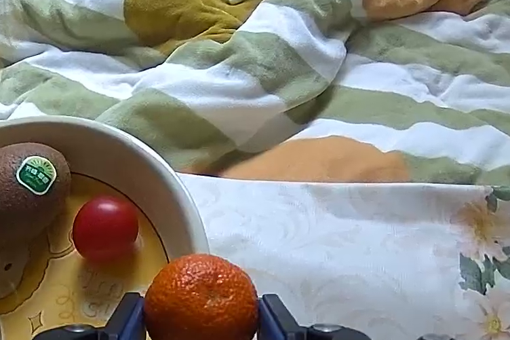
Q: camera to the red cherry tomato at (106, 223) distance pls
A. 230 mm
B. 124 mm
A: A.
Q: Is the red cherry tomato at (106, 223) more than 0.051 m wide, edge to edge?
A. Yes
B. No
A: B.
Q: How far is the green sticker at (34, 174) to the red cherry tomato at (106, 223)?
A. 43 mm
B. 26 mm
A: A.
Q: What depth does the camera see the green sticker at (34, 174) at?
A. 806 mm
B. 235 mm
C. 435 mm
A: B.
